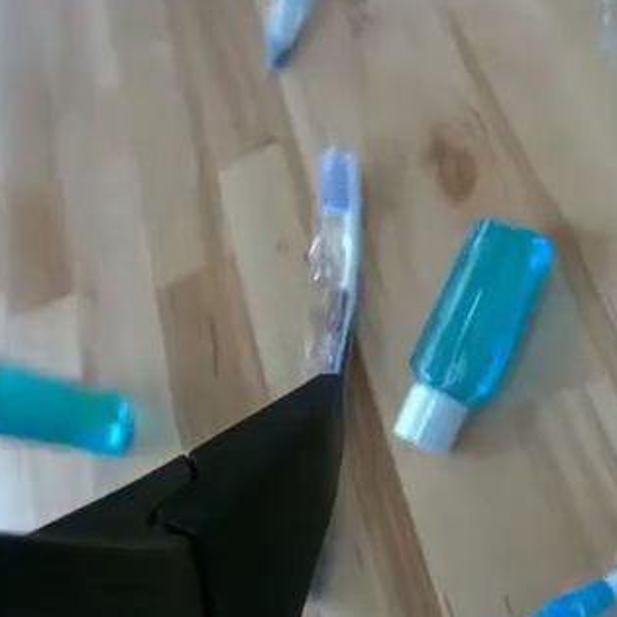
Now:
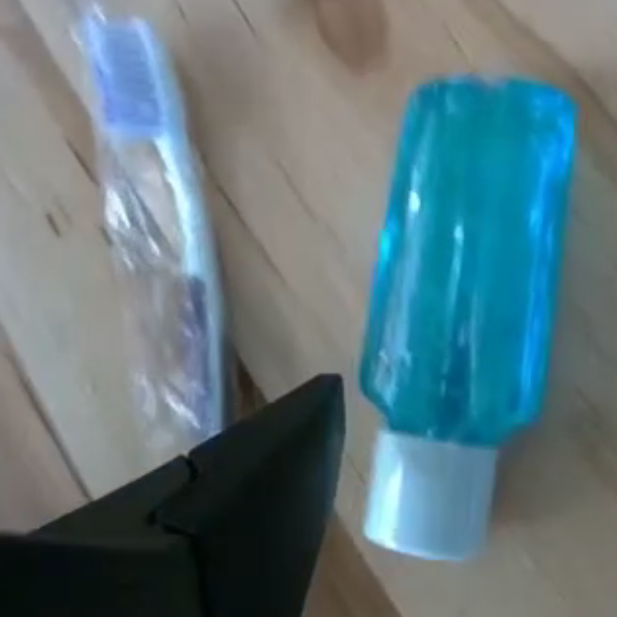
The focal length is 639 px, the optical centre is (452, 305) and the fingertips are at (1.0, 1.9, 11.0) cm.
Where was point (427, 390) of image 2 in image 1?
[441, 368]
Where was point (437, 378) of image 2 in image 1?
[447, 364]
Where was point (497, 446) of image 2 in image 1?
[469, 407]
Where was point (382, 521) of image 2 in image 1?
[403, 426]
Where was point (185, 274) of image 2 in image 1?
[341, 286]
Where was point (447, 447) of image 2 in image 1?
[445, 398]
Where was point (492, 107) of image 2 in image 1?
[511, 241]
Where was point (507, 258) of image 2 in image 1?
[491, 316]
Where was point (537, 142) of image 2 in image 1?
[530, 263]
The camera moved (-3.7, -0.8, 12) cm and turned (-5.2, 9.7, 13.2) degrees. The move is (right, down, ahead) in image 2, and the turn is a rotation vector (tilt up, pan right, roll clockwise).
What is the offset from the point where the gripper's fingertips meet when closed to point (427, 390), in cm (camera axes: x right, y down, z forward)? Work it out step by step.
Same point in image 1: (441, 368)
Lens distortion: small
Corrected for the turn = (441, 368) rotated by (5.2, -9.7, -13.2) degrees = (341, 324)
Shift in x = 341 - 427 = -86 px
Pixels from centre = 341 - 452 = -111 px
Depth = (focal length · move right - pixels from centre · move ahead) / shift = (639 · (-3.7) - (-111) · 12) / (-86) = (-2364.3 - (-1332)) / (-86) = -1032.3 / (-86) = 12.0 cm
Right of the camera = (x - centre x) · depth / focal length = (427 - 452) · 12.0 / 639 = -0.5 cm
Down from the camera = (y - centre y) · depth / focal length = (390 - 305) · 12.0 / 639 = 1.6 cm
From the fingertips = (right, down, depth) - fingertips = (-0.5, 1.6, 12.0) - (1.0, 1.9, 11.0) = (-1.5, -0.3, 1.0) cm
Is that point where the fingertips would close? maybe
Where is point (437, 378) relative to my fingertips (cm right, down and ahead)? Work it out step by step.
Same point in image 1: (447, 364)
Lens distortion: small
Corrected for the turn = (447, 364) rotated by (5.2, -9.7, -13.2) degrees = (346, 319)
Shift in x = 346 - 437 = -91 px
Pixels from centre = 346 - 452 = -106 px
Depth = (focal length · move right - pixels from centre · move ahead) / shift = (639 · (-3.7) - (-106) · 12) / (-91) = (-2364.3 - (-1272)) / (-91) = -1092.3 / (-91) = 12.0 cm
Right of the camera = (x - centre x) · depth / focal length = (437 - 452) · 12.0 / 639 = -0.3 cm
Down from the camera = (y - centre y) · depth / focal length = (378 - 305) · 12.0 / 639 = 1.4 cm
From the fingertips = (right, down, depth) - fingertips = (-0.3, 1.4, 12.0) - (1.0, 1.9, 11.0) = (-1.3, -0.5, 1.0) cm
Is that point where the fingertips would close? maybe
